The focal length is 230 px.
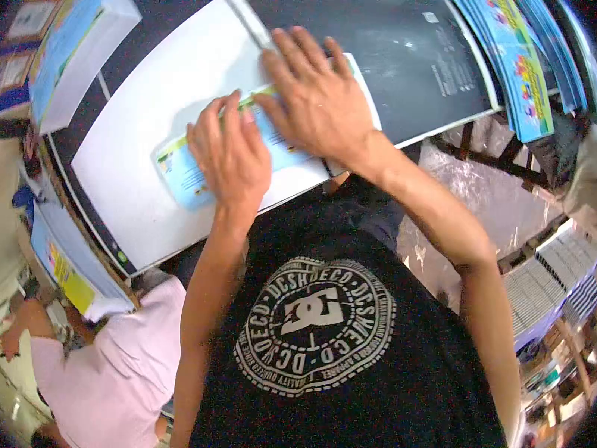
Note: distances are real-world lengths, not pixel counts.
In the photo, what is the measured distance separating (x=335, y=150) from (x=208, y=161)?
149 millimetres

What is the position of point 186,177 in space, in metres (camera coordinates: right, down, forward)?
(-0.162, -0.068, 0.299)

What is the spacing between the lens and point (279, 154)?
27.3 centimetres

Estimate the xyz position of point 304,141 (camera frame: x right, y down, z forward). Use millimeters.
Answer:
(6, -84, 223)

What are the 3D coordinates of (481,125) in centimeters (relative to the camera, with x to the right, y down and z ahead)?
(99.6, -52.8, 85.4)

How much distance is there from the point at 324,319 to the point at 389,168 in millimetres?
174

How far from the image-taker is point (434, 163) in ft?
3.31

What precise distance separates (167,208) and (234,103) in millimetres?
224

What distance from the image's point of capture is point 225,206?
0.27 m

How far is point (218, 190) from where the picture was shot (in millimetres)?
269

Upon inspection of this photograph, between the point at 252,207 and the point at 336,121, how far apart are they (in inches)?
5.64

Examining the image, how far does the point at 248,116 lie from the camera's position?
9.52 inches

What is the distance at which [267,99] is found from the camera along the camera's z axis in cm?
22.6

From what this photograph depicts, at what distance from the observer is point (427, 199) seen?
0.23 m

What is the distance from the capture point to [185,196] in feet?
1.04

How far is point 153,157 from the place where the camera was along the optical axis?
1.008 ft
